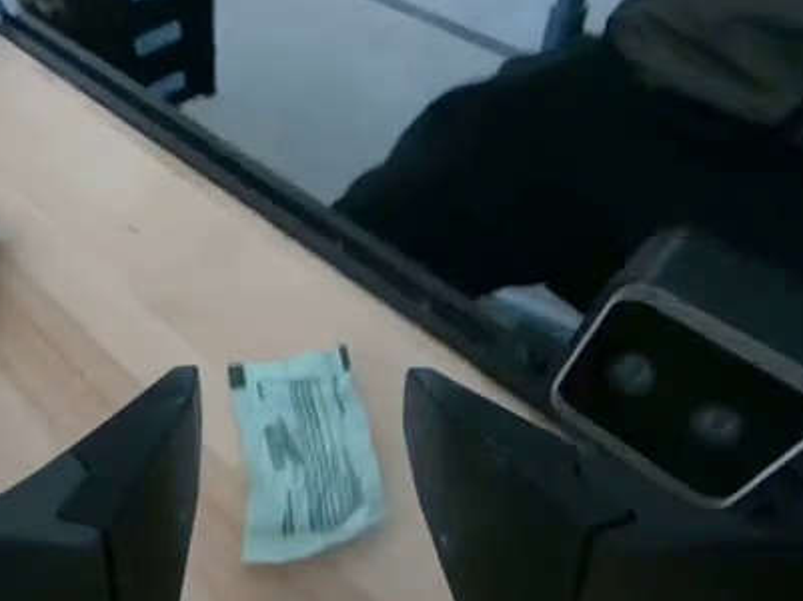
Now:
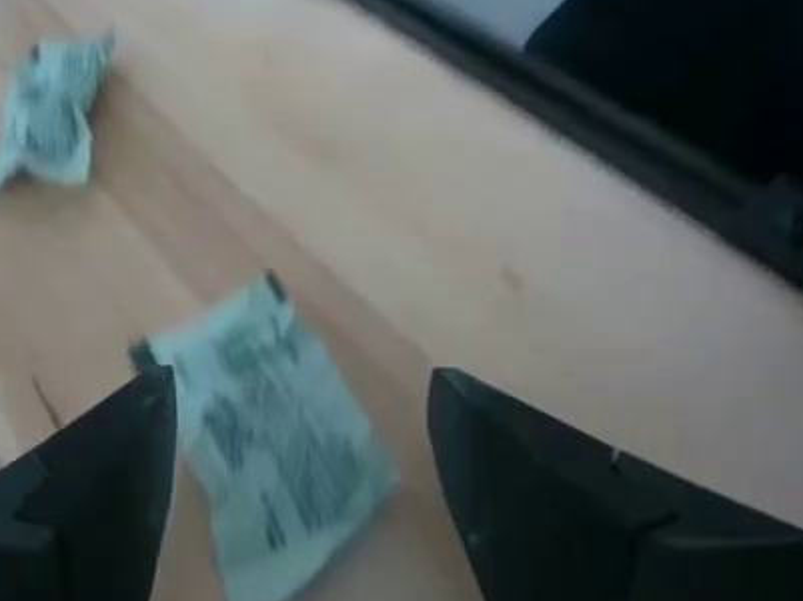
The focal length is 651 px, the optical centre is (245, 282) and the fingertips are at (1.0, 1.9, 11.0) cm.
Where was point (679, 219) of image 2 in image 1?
[450, 354]
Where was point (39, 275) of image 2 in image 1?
out of view
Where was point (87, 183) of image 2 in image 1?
out of view
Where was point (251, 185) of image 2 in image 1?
[115, 348]
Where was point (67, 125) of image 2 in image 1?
out of view
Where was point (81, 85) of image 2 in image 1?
out of view
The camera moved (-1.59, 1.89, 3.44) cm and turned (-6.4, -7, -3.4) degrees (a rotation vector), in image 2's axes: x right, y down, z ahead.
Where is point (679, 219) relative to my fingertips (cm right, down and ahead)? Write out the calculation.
In image 1: (450, 354)
Lens distortion: small
With the camera's turn undone = (450, 354) rotated by (6.4, 7, 3.4) degrees = (537, 298)
Parallax in x = 537 - 679 = -142 px
Pixels from centre = 537 - 245 = 292 px
Depth = (focal length · move right - pixels from centre · move ahead) / parallax = (651 · (-1.59) - 292 · 3.44) / (-142) = (-1035.09 - 1004.48) / (-142) = -2039.57 / (-142) = 14.4 cm
Right of the camera = (x - centre x) · depth / focal length = (679 - 245) · 14.4 / 651 = 9.6 cm
Down from the camera = (y - centre y) · depth / focal length = (219 - 282) · 14.4 / 651 = -1.4 cm
From the fingertips = (right, down, depth) - fingertips = (9.6, -1.4, 14.4) - (1.0, 1.9, 11.0) = (8.6, -3.3, 3.4) cm
Would closing now pinch that exact spot? no
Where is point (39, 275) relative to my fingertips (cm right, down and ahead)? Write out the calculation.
In image 1: out of view, so can't triangulate
Estimated depth ≈ 14.2 cm
Right of the camera = (x - centre x) · depth / focal length = (39 - 245) · 14.2 / 651 = -4.5 cm
Down from the camera = (y - centre y) · depth / focal length = (275 - 282) · 14.2 / 651 = -0.2 cm
From the fingertips = (right, down, depth) - fingertips = (-4.5, -0.2, 14.2) - (1.0, 1.9, 11.0) = (-5.5, -2.1, 3.2) cm
Would closing now pinch that exact spot? no
